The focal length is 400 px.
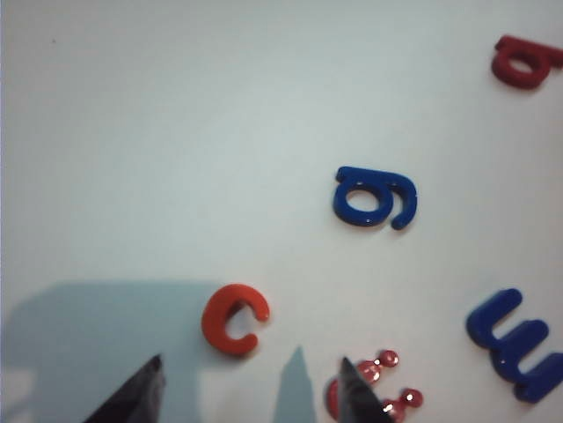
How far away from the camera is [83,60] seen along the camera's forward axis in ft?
0.58

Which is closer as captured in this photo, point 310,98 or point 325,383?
point 325,383

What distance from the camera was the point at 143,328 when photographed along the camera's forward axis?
14.1cm

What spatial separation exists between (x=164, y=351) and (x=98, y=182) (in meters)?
0.07

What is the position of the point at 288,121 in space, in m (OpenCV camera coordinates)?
(0.000, -0.039, 0.170)

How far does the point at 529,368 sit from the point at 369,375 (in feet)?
0.18

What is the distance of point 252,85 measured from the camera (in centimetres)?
17.5

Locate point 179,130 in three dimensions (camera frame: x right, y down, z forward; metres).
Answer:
(-0.046, -0.034, 0.167)

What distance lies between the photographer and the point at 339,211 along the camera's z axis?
0.15 metres

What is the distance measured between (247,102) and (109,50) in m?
0.07

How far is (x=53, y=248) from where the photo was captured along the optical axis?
0.490ft

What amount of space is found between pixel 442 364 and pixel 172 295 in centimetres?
9.8

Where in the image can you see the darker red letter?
(369, 370)

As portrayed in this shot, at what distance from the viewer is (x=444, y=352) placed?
0.14 meters

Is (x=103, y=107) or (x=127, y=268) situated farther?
(x=103, y=107)

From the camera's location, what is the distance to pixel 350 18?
0.622ft

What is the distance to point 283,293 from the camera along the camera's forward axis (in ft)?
0.48
